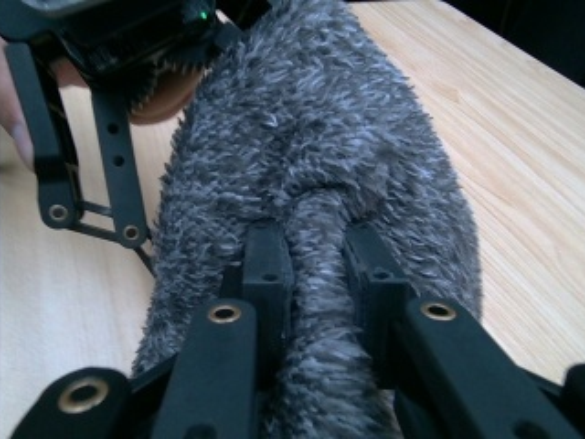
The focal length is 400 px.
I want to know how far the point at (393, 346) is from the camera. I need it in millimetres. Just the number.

76

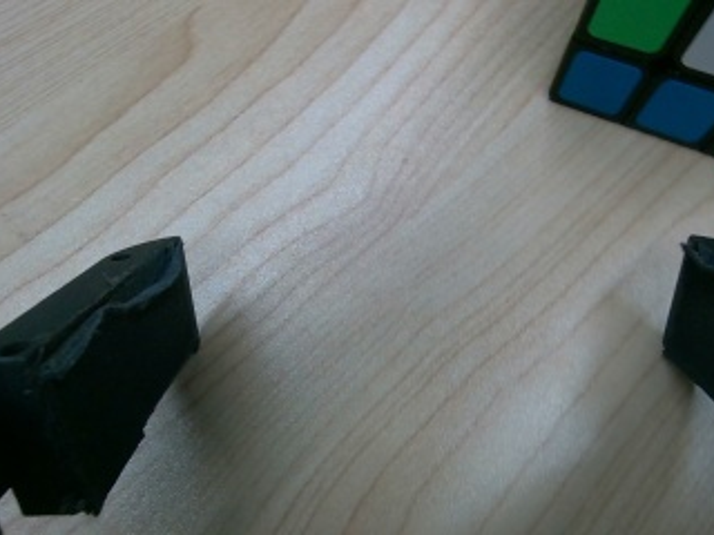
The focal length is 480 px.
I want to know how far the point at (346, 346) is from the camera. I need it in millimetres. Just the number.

95

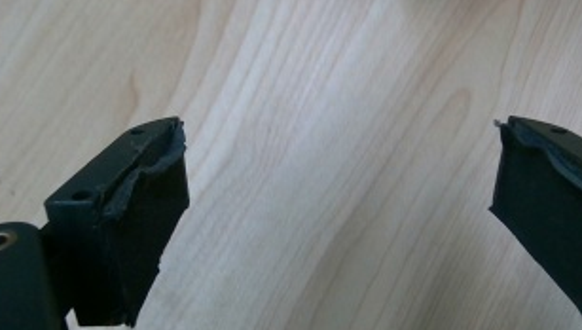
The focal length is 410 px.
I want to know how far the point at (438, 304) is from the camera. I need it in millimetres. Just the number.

124

